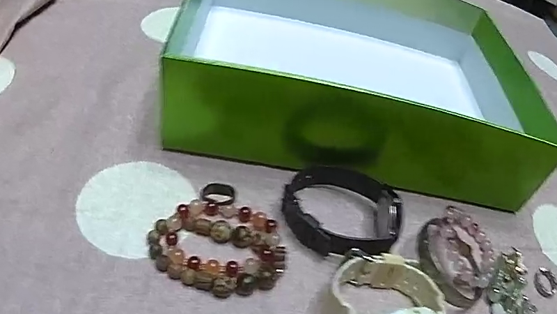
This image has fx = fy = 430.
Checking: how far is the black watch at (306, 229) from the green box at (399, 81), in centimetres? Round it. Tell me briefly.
Straight line: 20 centimetres.

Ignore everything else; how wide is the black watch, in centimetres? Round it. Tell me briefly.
Just about 7 centimetres.

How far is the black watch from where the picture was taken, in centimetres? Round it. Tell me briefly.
That's 23 centimetres.

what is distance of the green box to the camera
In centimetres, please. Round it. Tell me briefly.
Maybe 36 centimetres.

